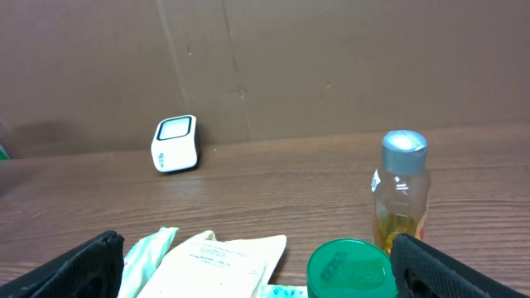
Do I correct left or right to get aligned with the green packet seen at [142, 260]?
left

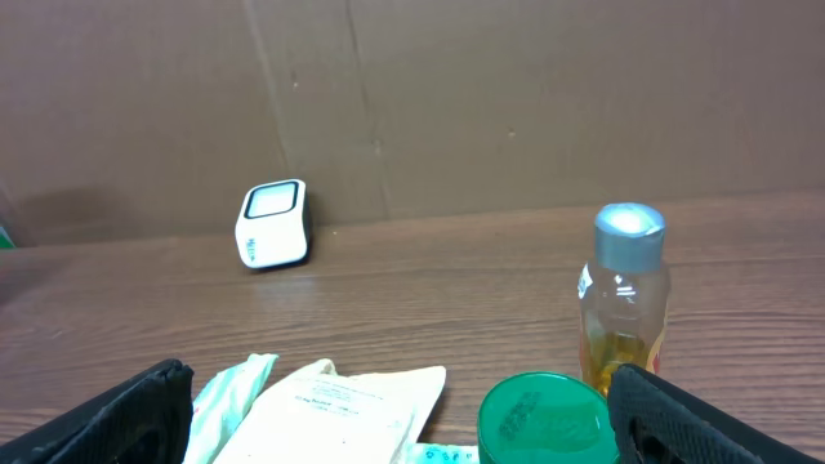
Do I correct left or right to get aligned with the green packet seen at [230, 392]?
left

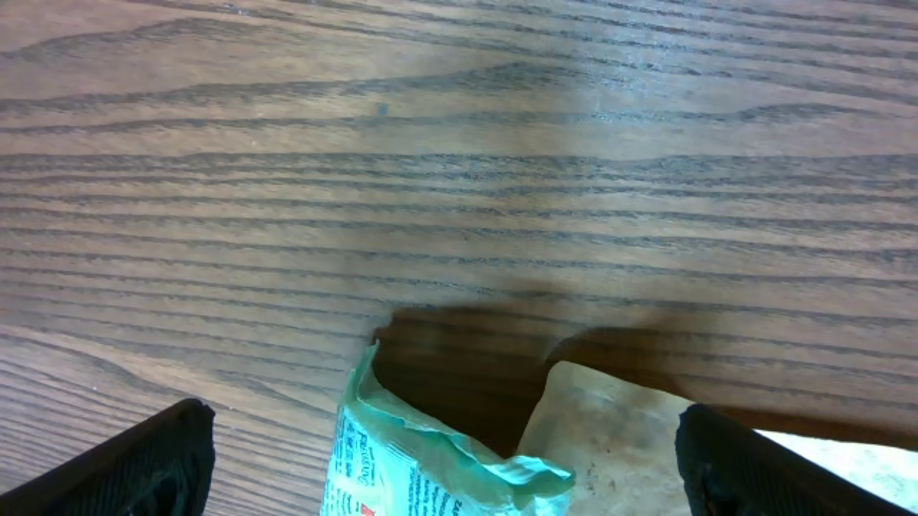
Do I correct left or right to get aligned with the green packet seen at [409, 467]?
left

